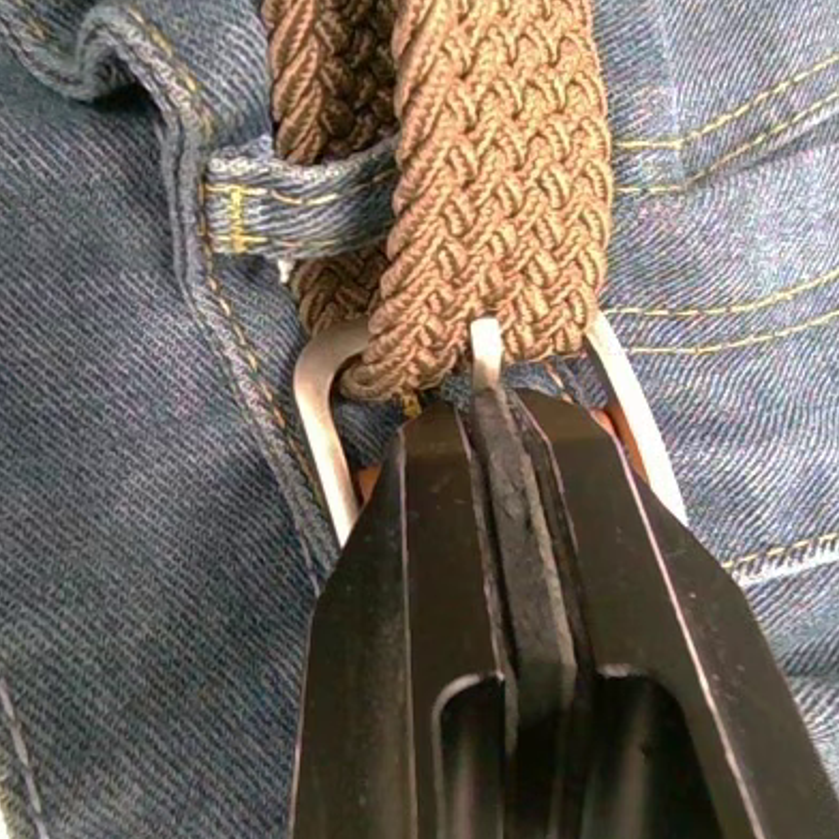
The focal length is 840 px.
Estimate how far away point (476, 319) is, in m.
0.09
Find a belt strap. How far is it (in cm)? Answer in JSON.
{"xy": [476, 48], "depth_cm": 8.2}
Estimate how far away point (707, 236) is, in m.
0.12
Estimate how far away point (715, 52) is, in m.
0.13
